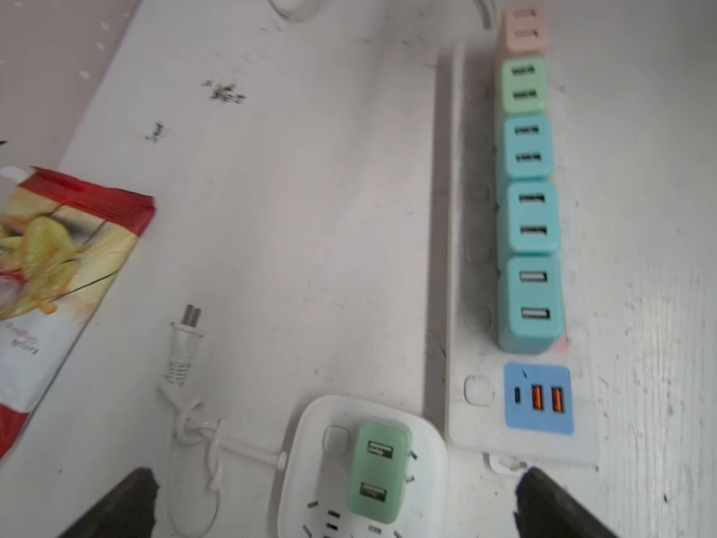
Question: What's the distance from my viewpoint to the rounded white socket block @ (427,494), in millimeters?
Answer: Depth: 210 millimeters.

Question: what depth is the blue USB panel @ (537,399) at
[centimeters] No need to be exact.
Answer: Roughly 22 centimeters.

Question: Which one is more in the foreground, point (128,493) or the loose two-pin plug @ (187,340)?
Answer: I'd say point (128,493).

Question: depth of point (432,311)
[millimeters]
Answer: 275 millimeters, roughly.

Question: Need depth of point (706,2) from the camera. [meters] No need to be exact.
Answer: It's 0.31 meters away.

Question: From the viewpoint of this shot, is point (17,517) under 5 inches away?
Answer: No.

